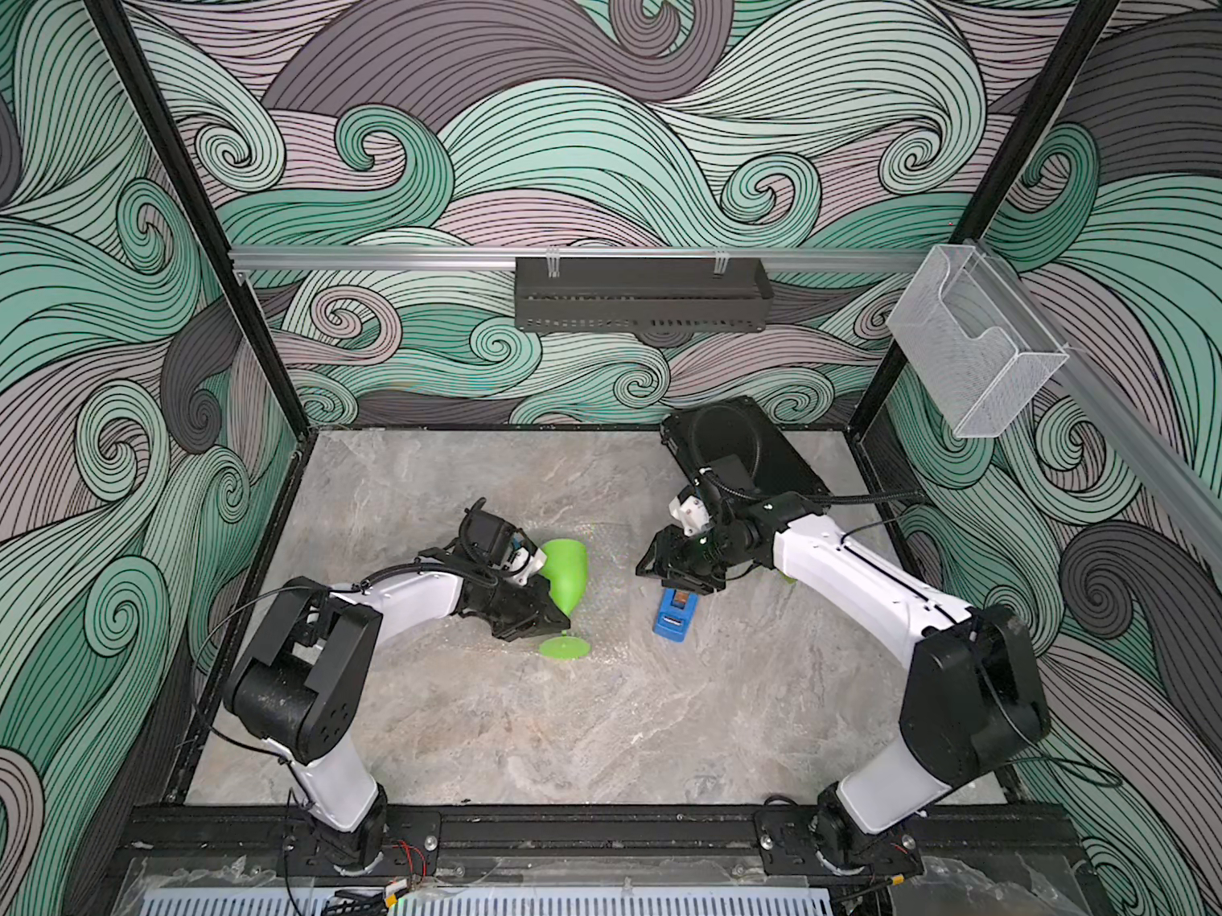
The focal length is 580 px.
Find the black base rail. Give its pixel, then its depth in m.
(162, 831), 0.764 m
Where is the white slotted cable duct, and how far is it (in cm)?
(726, 906), 71.0 cm
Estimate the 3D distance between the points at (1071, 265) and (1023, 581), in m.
0.44
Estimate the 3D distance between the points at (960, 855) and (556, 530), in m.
0.72
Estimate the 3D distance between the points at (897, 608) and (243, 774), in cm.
84.1
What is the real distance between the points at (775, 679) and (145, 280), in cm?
107.7
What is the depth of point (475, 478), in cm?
117.0
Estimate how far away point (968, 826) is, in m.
0.77
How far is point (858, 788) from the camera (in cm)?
62.1
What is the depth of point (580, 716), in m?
0.86
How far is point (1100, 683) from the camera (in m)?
0.73
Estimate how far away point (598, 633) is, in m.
0.93
